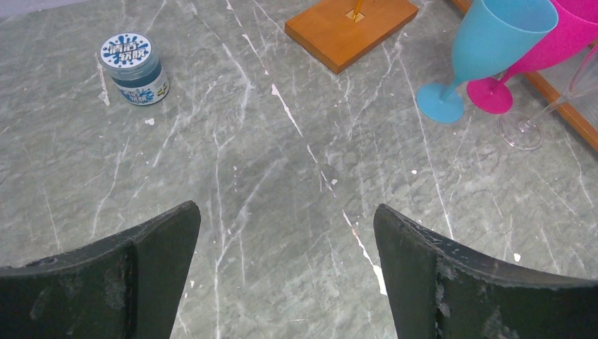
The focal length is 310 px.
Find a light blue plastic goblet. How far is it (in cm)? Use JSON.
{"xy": [505, 25], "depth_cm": 30.3}
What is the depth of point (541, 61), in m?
0.38
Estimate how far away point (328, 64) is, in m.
0.47
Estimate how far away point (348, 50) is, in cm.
47.1
